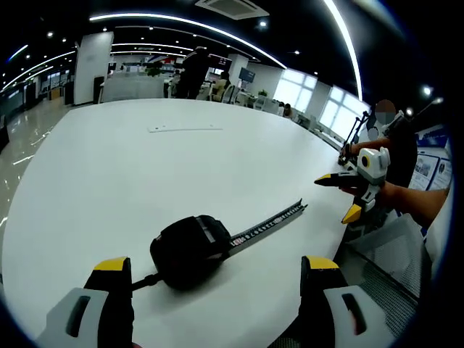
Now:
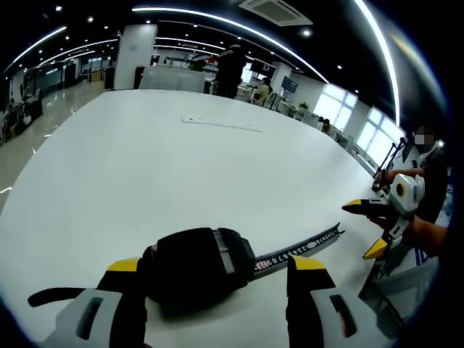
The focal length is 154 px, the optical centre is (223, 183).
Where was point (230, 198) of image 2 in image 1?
[202, 193]
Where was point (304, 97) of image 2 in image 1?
[263, 85]
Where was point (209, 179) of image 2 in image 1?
[181, 181]
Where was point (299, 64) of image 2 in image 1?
[256, 54]
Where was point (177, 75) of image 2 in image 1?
[136, 81]
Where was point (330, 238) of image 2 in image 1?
[295, 212]
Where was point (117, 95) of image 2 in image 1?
[81, 113]
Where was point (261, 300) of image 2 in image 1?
[244, 269]
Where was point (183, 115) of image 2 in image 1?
[148, 126]
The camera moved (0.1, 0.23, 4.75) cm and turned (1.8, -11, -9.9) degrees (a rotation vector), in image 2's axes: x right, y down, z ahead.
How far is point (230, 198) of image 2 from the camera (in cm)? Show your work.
Same point in image 1: (202, 193)
Lens distortion: small
Corrected for the turn = (202, 193) rotated by (-1.8, 11, 9.9) degrees = (230, 197)
Disparity in y = 197 - 198 = -1 px, too small to triangulate
Depth by eye: about 23.7 cm
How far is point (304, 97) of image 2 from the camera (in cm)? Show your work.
Same point in image 1: (263, 85)
Lens distortion: too large to triangulate
Depth by eye: about 530.0 cm
